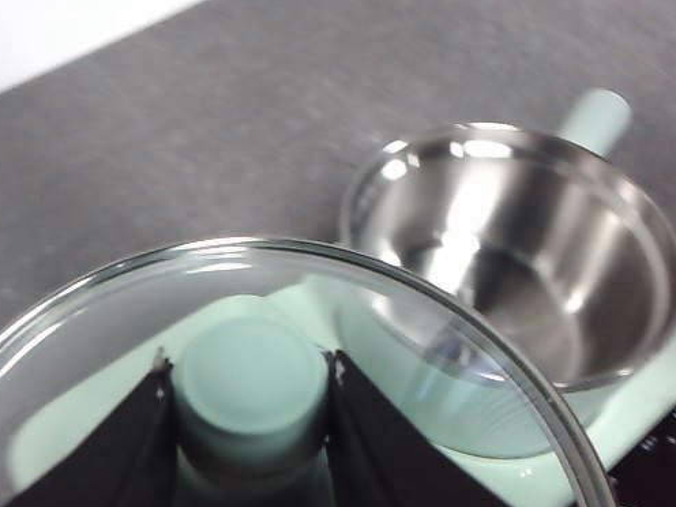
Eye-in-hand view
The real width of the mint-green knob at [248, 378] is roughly 2.5 cm.
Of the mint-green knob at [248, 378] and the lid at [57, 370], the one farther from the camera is the lid.
